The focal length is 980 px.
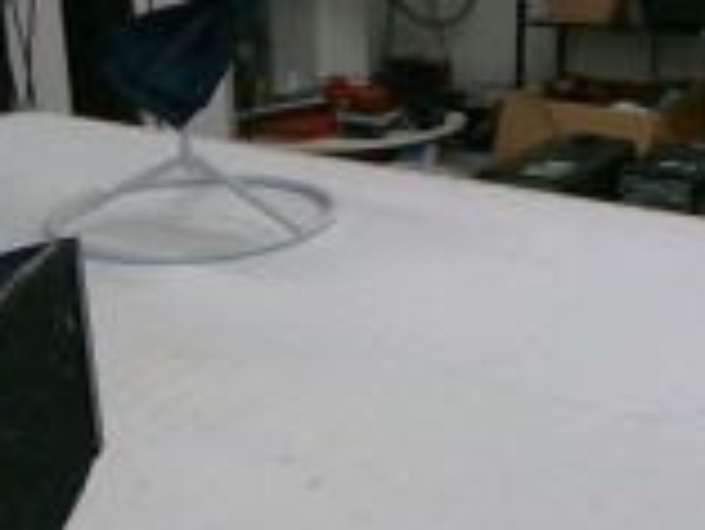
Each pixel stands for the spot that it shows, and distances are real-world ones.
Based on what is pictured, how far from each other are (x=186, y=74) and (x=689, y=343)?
0.210 metres

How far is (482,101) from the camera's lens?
3.328 meters

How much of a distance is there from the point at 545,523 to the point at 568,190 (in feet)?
4.961

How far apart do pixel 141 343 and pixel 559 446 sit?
150 mm

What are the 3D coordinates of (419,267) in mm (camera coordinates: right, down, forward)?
(28, 1, 407)

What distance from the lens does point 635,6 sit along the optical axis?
2954 mm

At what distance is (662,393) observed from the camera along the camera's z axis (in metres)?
0.296

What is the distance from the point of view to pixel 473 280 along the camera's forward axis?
1.278 feet

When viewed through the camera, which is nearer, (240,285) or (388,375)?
(388,375)

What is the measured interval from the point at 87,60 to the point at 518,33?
6.670 feet

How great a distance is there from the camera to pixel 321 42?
3.202m

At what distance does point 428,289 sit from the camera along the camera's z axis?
384mm

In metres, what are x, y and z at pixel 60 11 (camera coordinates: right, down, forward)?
(-0.463, -0.405, 1.566)

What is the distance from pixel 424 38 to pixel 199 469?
11.377 feet

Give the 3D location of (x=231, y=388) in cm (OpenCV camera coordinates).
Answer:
(-3.7, 3.8, 30.7)

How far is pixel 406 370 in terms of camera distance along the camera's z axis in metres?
0.315

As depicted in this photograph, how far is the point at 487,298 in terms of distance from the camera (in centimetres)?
37.2

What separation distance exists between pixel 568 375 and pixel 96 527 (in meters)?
0.151

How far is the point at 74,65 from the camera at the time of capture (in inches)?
61.58
